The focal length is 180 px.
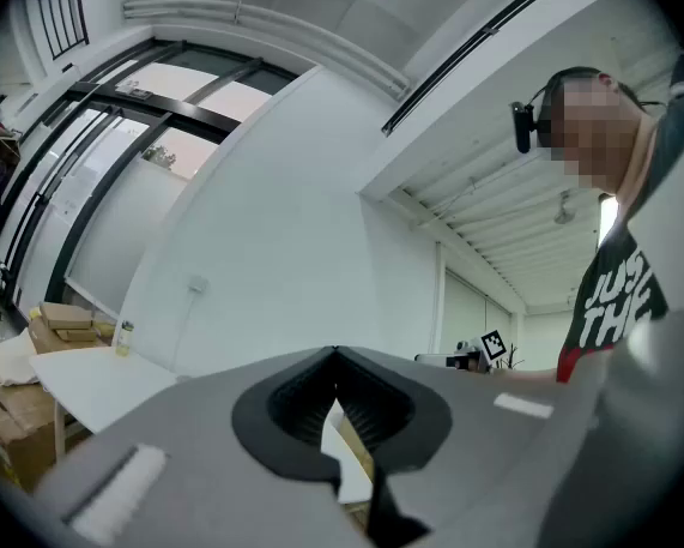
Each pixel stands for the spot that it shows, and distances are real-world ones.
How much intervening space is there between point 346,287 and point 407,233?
933 millimetres

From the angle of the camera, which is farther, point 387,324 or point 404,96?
point 404,96

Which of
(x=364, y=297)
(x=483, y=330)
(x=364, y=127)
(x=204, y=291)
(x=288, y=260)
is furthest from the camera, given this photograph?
(x=483, y=330)

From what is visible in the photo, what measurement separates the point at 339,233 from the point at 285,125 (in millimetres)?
1153

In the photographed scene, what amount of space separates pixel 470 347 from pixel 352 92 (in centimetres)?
321.3

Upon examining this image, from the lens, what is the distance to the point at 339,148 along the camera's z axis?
1542mm

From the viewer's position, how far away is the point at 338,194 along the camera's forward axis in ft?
4.65

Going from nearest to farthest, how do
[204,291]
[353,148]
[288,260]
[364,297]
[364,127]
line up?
[204,291], [288,260], [364,297], [353,148], [364,127]

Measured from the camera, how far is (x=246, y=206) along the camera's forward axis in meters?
1.06

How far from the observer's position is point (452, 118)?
0.73 meters

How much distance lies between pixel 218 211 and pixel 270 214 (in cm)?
33.7

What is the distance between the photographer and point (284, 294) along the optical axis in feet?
3.60

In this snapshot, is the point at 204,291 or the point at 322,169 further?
the point at 322,169

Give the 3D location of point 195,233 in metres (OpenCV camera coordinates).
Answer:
(-0.879, -0.233, 0.892)

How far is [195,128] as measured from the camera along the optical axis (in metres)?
1.15

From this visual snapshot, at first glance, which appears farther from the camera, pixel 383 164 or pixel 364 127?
pixel 364 127

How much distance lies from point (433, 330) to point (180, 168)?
290.3cm

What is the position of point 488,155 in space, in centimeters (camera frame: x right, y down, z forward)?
(119.3, -93.6, 105.5)

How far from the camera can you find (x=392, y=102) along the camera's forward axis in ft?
7.46

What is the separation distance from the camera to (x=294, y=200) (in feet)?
4.03

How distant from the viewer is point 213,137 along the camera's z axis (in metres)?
1.26

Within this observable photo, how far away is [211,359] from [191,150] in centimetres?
186.2

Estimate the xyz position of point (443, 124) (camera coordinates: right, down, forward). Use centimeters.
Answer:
(60.4, -86.3, 77.7)
